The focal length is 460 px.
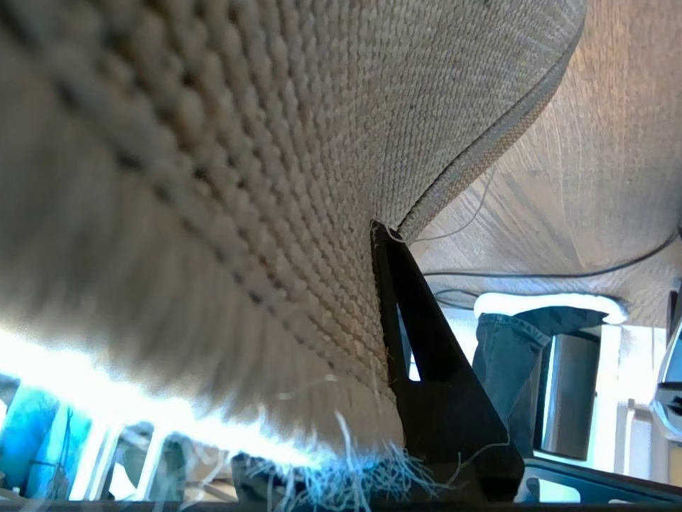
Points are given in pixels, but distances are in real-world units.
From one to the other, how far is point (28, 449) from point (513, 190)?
1229 millimetres

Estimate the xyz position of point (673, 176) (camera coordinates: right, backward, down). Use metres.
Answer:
(0.343, -0.499, -0.082)

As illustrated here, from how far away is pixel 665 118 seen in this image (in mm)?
416

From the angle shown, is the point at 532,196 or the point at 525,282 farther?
the point at 525,282

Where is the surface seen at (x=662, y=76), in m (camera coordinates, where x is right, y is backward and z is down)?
(0.246, -0.369, -0.138)

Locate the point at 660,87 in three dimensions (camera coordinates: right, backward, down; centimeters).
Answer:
(25.2, -38.1, -13.4)

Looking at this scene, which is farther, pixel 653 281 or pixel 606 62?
pixel 653 281

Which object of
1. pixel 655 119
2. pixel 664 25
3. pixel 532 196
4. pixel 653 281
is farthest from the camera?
pixel 653 281

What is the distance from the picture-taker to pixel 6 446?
108.7 cm

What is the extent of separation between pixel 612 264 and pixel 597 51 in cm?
50.4

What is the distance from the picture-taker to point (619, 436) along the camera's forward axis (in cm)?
108.0

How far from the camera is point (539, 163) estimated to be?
52.1cm

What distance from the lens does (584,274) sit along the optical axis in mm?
832

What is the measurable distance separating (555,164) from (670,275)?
0.395m

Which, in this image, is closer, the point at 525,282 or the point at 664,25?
the point at 664,25

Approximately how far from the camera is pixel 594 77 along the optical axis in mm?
382

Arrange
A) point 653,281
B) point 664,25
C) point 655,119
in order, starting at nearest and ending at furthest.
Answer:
point 664,25
point 655,119
point 653,281

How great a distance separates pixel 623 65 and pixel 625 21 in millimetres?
46

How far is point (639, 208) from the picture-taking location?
0.578 m

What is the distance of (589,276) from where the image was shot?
834 mm

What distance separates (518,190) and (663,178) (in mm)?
146

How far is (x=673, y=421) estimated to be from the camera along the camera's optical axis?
1.871 feet

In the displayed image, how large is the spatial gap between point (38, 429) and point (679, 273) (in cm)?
138.4
